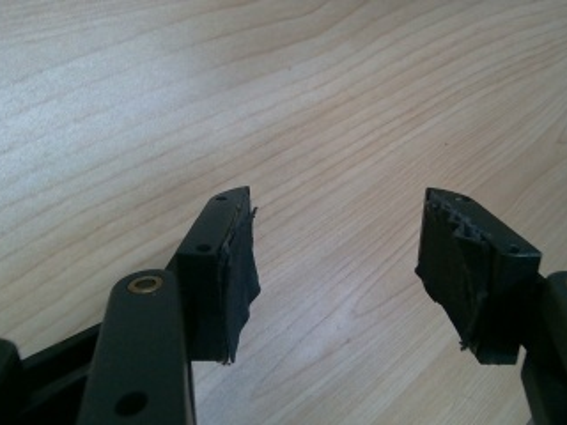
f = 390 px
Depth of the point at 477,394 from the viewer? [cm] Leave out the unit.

19.4

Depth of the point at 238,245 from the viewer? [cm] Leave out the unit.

8.7

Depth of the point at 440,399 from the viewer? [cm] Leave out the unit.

18.1

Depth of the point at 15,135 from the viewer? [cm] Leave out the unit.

10.9

